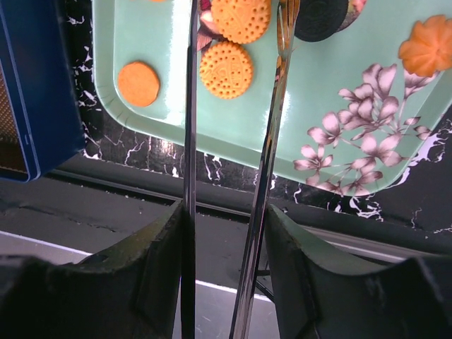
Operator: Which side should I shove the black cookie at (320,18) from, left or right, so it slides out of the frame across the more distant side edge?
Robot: right
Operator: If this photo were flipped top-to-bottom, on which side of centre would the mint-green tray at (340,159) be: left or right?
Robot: right
